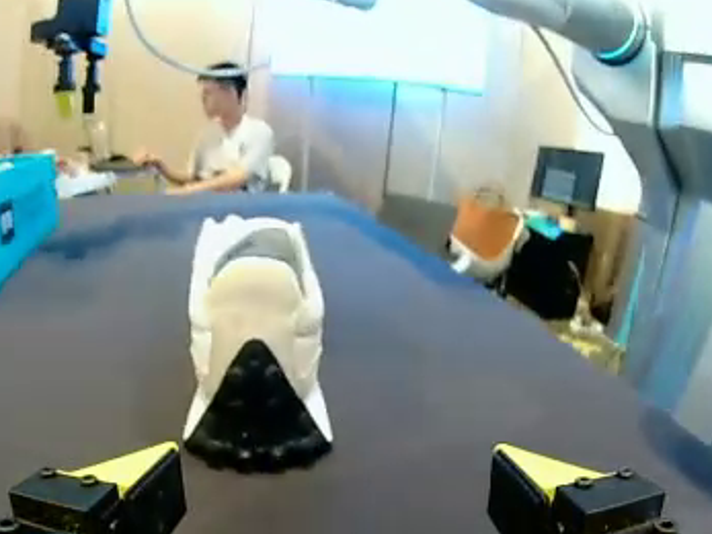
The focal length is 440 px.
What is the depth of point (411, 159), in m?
2.342
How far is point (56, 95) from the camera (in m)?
0.422
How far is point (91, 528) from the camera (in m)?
0.060
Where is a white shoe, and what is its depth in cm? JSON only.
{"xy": [257, 411], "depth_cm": 22.7}
